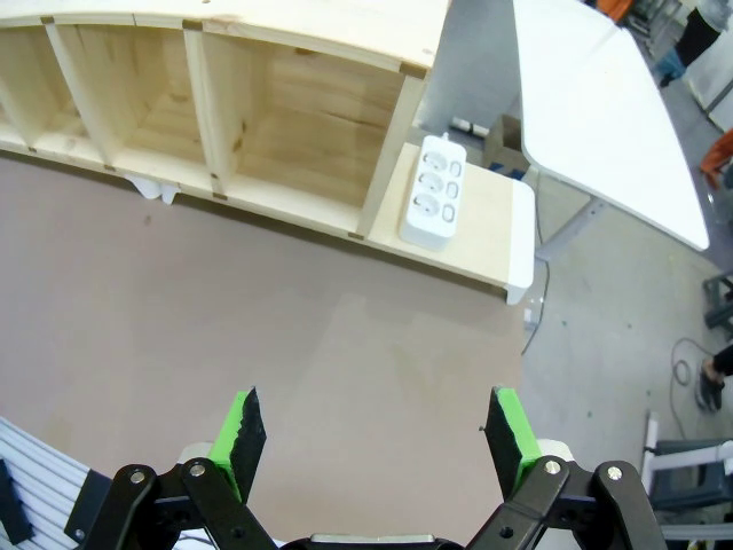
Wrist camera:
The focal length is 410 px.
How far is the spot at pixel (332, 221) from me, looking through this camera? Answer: 53.1 centimetres
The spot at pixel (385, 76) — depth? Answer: 50.0 centimetres
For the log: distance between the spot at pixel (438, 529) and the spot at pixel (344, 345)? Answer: 27.6 centimetres
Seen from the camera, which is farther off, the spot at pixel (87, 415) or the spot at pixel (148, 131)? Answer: the spot at pixel (148, 131)
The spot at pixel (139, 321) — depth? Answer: 49.7 centimetres
